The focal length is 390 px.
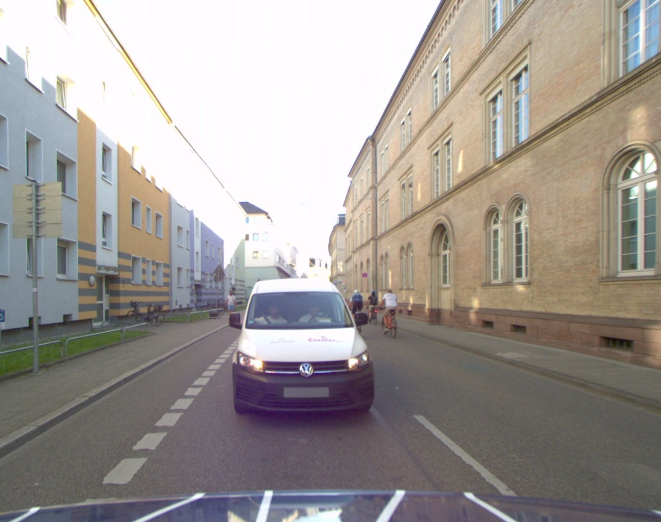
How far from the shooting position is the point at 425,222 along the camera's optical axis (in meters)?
21.6

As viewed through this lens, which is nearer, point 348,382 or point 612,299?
point 348,382

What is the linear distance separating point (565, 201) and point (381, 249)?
20.1 meters

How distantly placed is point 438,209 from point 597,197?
32.0 feet

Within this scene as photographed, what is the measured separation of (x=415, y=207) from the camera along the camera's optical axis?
909 inches

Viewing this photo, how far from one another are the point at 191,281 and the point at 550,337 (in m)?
22.3

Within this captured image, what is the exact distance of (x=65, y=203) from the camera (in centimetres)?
1171

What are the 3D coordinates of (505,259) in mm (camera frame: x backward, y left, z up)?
(-13803, -5495, -47)

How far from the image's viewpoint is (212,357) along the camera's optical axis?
9745 millimetres

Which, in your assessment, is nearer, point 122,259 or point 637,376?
point 637,376

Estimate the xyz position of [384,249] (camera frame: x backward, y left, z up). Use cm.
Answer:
(-3023, -368, 72)

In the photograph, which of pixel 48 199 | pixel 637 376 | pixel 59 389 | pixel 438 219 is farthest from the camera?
pixel 438 219

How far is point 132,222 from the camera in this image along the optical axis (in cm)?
1807

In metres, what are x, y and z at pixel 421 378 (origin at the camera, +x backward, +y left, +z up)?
(-7.90, -1.73, -2.34)

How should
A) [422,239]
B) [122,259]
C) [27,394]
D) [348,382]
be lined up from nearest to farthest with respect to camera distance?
1. [348,382]
2. [27,394]
3. [122,259]
4. [422,239]

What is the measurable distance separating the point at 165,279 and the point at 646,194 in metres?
20.5

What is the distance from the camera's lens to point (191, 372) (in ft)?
25.6

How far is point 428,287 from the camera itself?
2048 cm

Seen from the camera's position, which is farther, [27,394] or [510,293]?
[510,293]

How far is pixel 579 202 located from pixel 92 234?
15036 millimetres

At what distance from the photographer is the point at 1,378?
19.3ft

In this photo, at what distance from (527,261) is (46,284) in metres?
14.7

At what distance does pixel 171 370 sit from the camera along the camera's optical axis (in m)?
8.05
